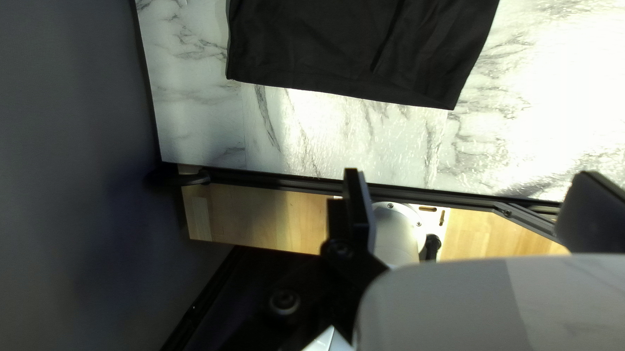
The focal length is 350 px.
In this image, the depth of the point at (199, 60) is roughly 536 millimeters.
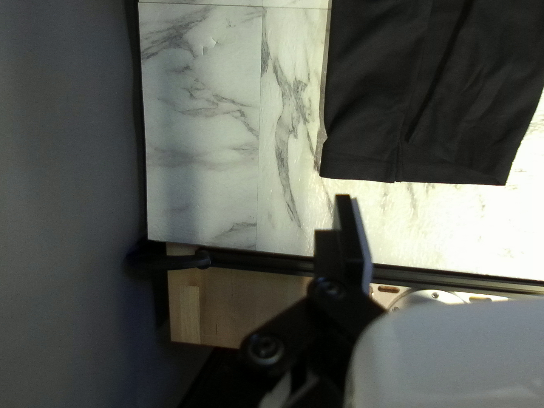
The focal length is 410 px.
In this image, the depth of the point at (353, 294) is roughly 99 millimeters.
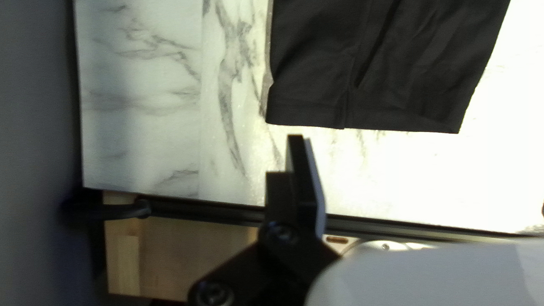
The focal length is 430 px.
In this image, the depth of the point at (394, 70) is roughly 488 millimeters.
